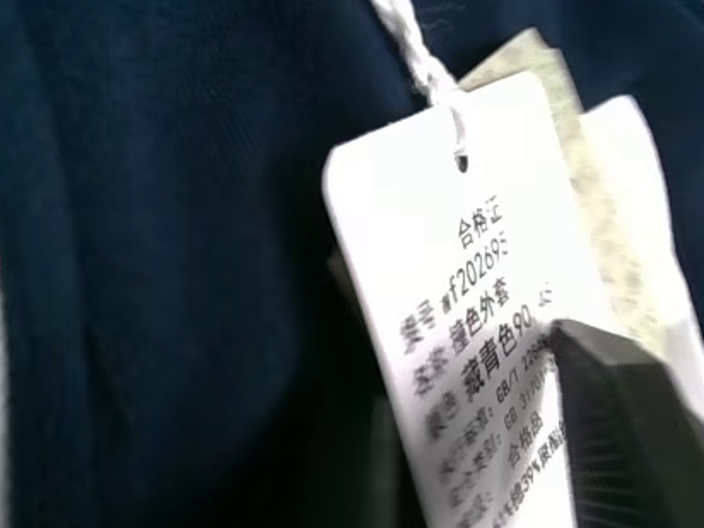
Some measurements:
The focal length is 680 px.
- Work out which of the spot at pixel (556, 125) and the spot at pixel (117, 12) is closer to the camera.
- the spot at pixel (117, 12)
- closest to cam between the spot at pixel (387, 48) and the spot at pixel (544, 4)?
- the spot at pixel (387, 48)
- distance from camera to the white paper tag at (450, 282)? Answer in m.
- 0.083 m
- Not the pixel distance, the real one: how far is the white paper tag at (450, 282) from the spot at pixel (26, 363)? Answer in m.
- 0.046 m
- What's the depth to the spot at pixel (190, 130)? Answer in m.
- 0.078 m
